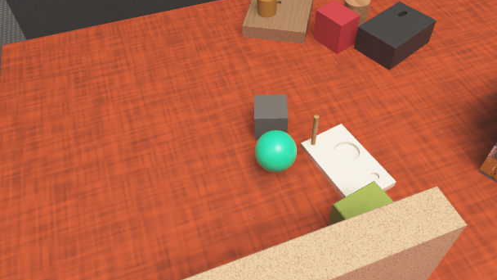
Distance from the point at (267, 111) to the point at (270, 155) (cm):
6.1
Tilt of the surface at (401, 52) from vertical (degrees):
0
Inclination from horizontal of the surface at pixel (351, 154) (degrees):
0
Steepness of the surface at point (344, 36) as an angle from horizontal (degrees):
90
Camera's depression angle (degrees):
50
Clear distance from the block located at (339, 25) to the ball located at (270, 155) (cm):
18.5
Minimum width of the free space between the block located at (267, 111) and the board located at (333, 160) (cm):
1.9
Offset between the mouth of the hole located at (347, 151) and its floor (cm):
0.5
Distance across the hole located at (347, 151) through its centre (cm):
2.8
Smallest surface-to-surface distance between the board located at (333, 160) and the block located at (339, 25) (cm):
13.6
